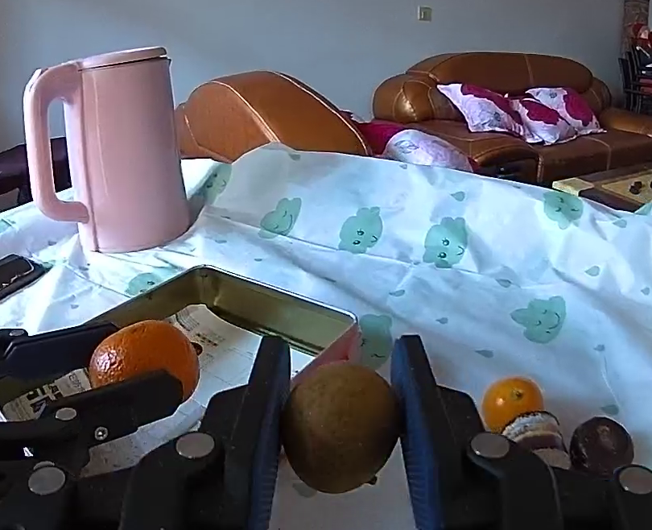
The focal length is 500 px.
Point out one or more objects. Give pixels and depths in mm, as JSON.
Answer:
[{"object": "brown-green fruit", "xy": [340, 428], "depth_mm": 93}]

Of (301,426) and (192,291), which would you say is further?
(192,291)

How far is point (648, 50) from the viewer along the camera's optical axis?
323.7cm

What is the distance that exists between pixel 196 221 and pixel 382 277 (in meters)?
0.251

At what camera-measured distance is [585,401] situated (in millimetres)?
284

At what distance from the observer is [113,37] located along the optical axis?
6.850 feet

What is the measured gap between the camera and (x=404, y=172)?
21.24 inches

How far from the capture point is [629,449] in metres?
0.219

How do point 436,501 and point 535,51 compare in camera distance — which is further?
point 535,51

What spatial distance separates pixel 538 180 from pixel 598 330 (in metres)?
2.176

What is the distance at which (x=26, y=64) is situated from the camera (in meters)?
1.932

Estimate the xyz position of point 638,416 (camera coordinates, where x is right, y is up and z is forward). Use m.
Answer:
(0.196, -0.101, 0.258)

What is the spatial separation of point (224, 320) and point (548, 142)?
2.601 m

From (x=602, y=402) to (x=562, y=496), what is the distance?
0.865 ft

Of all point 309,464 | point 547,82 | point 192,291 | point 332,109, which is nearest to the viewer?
point 309,464

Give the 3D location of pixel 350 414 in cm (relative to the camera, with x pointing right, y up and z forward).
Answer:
(0.5, -3.0, 9.5)

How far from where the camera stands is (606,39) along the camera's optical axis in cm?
354.9

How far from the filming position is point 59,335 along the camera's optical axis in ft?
0.609
